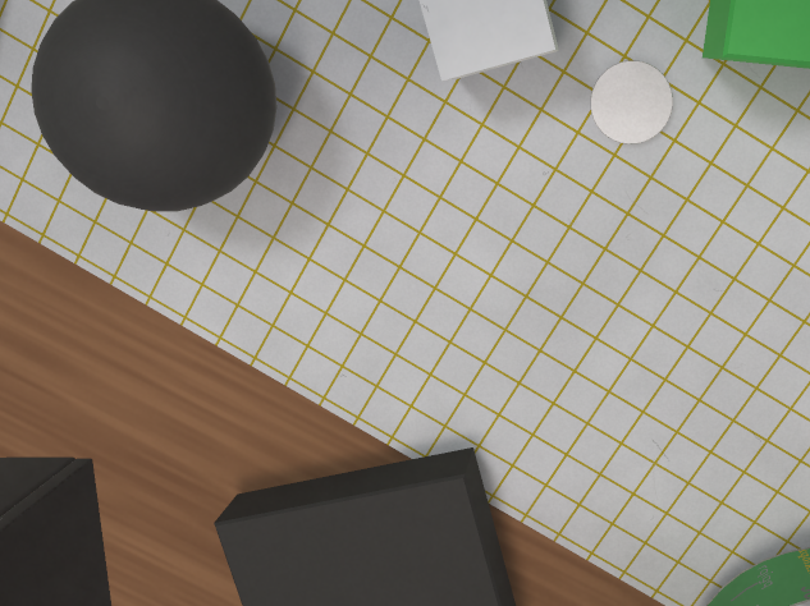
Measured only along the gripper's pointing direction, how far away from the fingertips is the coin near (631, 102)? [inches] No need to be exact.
6 inches in the pointing direction.
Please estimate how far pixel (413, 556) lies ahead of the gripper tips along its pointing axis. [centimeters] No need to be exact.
15 centimeters.
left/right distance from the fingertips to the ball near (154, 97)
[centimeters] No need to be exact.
Best guess: 8 centimeters to the left.
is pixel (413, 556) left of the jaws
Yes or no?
Yes.
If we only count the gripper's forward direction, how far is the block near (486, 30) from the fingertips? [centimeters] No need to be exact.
Around 14 centimeters forward.
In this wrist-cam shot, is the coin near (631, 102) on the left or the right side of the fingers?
Right, no doubt.
